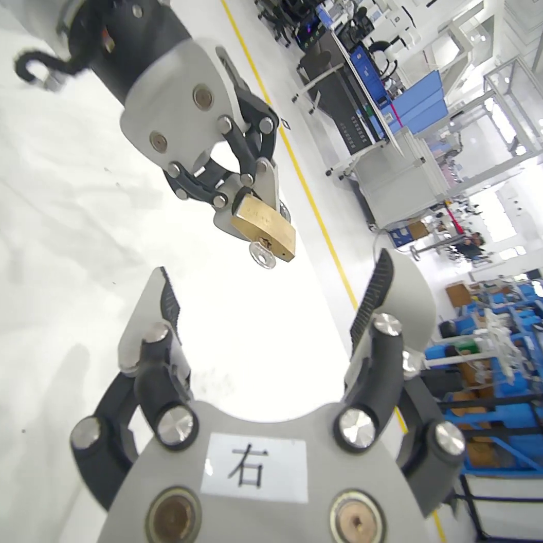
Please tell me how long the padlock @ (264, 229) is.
It's 4.7 cm long.

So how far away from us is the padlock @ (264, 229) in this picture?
I'd say 16.0 cm.

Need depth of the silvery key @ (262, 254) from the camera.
I'd estimate 17.3 cm.

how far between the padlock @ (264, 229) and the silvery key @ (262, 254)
It's about 2.0 cm.

